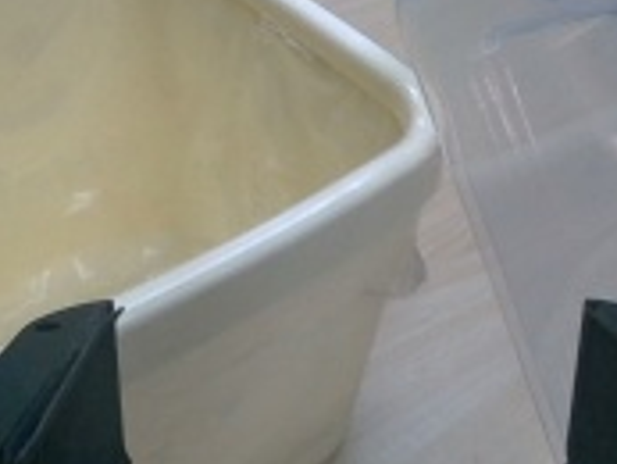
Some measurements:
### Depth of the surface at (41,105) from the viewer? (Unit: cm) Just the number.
28.5

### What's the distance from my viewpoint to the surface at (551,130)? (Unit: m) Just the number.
0.166

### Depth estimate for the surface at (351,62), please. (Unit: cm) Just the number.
21.9

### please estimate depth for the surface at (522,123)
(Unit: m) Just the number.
0.171

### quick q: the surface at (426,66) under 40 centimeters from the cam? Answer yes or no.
Yes

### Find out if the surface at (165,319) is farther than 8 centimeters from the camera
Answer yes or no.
Yes

